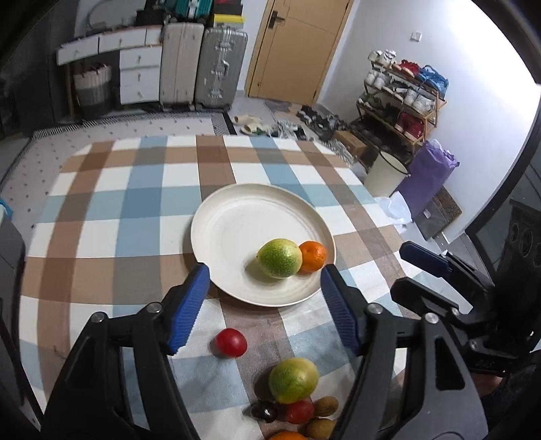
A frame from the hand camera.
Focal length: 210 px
How far back is pixel (320, 80) relative to pixel (405, 118), as seen by the camera in centimetres?
=> 100.1 cm
How far back is pixel (111, 151) relative to pixel (173, 252), as seen by the camera in centimetres?
=> 9.5 cm
How far back is pixel (239, 84) relative to pixel (288, 260), as seen by the camera in centimetres?
=> 170.7 cm
Work out how far pixel (215, 132) is from the camera's viewpoint. In centimetres, please.
=> 133.8 cm
